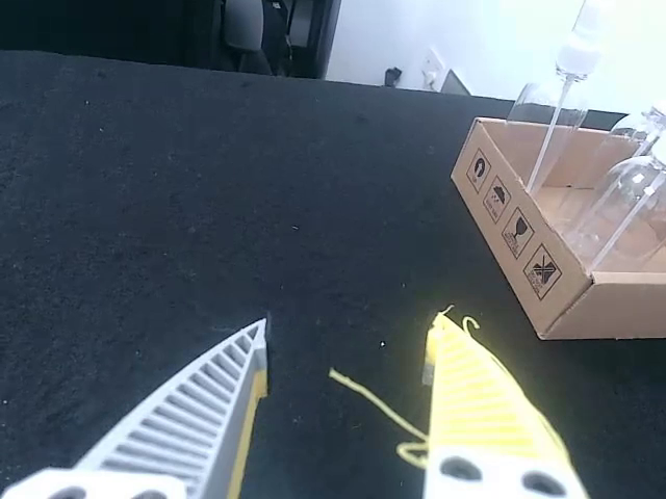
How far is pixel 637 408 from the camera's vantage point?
0.24 meters

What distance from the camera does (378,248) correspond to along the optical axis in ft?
0.95

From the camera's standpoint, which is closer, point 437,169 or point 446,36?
point 437,169

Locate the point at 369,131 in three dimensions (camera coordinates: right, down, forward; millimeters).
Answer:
(39, -91, 383)

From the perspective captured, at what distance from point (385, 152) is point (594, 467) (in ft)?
0.79

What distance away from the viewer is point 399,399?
0.22m

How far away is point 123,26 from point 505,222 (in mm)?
506

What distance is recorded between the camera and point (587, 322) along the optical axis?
0.828 ft

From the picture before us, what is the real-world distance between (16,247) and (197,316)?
10.3cm

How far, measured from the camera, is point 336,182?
13.00 inches

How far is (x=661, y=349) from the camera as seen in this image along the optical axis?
27.2cm

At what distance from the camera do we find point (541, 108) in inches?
12.42

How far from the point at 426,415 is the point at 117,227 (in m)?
0.19

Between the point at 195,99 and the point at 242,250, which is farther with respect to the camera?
the point at 195,99

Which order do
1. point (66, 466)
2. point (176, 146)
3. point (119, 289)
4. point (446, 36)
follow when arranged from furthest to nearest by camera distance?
point (446, 36), point (176, 146), point (119, 289), point (66, 466)

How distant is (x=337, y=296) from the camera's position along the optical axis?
259 mm

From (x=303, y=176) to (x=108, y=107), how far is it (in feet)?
0.50

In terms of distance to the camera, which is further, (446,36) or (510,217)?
(446,36)

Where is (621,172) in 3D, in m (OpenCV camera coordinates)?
(0.163, -0.039, 0.259)

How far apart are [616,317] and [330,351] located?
0.15m

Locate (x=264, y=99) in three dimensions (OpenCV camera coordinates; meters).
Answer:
(-0.047, -0.119, 0.390)

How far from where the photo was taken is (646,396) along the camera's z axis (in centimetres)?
24.8

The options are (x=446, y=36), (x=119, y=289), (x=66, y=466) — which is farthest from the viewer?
(x=446, y=36)
